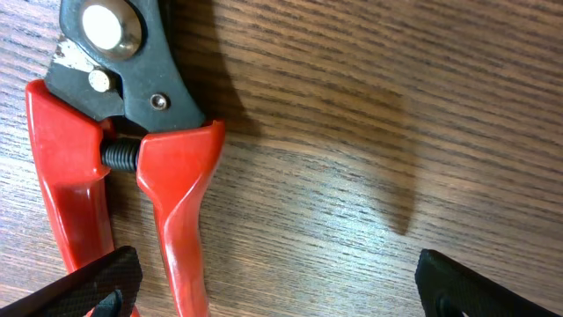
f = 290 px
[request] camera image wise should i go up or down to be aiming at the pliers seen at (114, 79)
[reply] Looks like up.
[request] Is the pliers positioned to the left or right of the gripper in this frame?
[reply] left
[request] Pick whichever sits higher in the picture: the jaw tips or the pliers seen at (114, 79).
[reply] In the picture, the pliers seen at (114, 79) appears higher than the jaw tips.
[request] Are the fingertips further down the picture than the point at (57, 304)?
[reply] No.
